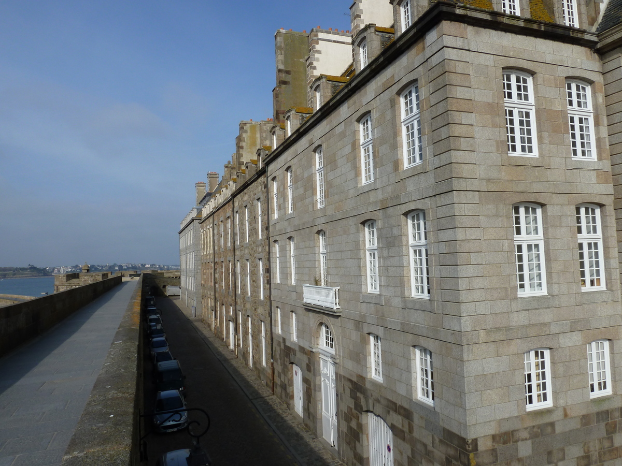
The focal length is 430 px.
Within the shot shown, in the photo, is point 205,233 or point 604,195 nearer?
point 604,195

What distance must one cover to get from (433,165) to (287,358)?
1345cm

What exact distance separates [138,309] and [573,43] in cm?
1779

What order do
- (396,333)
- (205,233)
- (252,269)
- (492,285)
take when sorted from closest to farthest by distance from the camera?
(492,285), (396,333), (252,269), (205,233)

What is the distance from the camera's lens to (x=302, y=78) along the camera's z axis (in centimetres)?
2494

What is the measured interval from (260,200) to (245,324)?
899cm

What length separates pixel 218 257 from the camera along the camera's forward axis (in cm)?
3850

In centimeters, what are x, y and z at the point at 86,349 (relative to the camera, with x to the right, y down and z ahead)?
(-591, 307, 1135)

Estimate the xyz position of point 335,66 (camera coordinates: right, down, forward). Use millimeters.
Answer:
(1159, -8015, 20703)

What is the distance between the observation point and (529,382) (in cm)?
1040

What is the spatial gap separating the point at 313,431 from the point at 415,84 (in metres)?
14.1

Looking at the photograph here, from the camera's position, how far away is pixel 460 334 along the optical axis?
954 centimetres

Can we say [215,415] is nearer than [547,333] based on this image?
No

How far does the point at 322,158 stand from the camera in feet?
56.3

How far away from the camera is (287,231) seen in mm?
20469

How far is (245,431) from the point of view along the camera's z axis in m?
18.3

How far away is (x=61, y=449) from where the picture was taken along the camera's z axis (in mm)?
5547

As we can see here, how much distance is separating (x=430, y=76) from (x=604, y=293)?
716 cm

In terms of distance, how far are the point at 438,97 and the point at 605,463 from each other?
991 cm

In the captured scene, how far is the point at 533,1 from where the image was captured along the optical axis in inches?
476

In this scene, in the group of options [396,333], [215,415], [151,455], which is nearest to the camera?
[396,333]

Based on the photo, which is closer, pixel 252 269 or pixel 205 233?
pixel 252 269

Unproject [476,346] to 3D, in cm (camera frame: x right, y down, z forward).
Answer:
(367, 252, 956)
